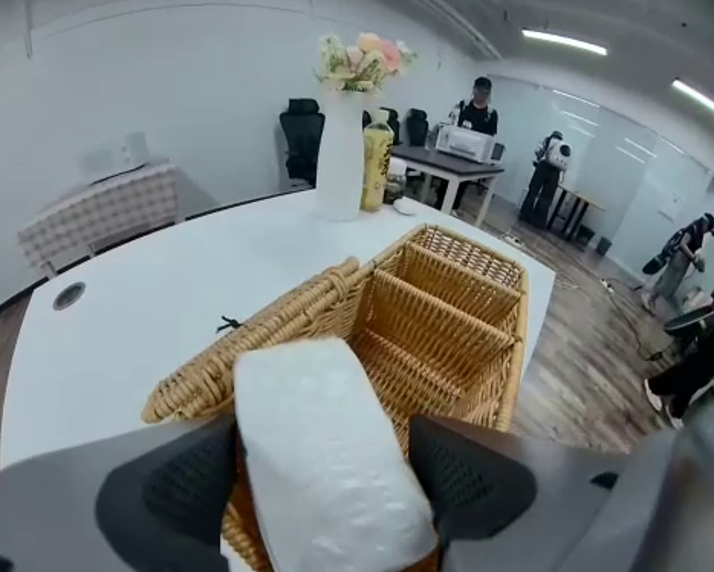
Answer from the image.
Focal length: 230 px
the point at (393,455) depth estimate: 62 mm.
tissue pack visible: Yes.
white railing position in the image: Not in the image.
